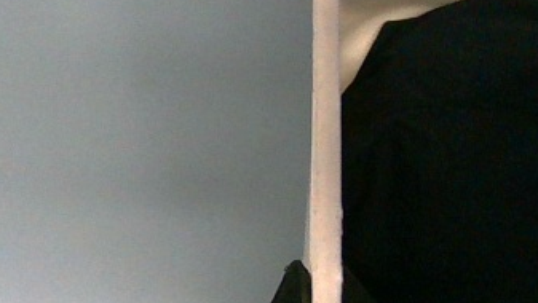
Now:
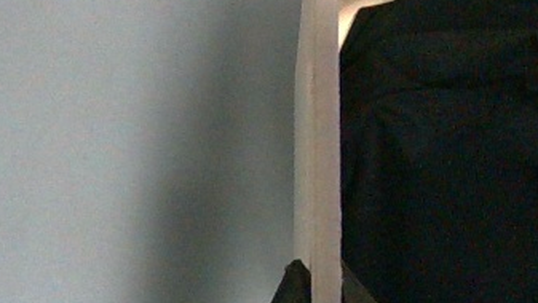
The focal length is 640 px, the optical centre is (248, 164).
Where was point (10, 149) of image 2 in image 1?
[49, 143]
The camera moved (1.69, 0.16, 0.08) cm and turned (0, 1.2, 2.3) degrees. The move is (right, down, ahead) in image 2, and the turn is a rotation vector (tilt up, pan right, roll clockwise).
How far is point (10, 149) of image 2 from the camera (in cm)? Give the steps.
Same point in image 1: (49, 143)
Lens distortion: small
With the camera's turn undone = (49, 143) rotated by (0, -1.2, -2.3) degrees = (34, 151)
Parallax in x = 34 − 10 = 24 px
Pixels from centre = 34 − 248 = -214 px
Depth = (focal length × move right − pixels from centre × move ahead) / parallax = (640 × 1.69 − (-214) × 0.08) / 24 = (1081.6 − (-17.12)) / 24 = 1098.72 / 24 = 45.8 cm
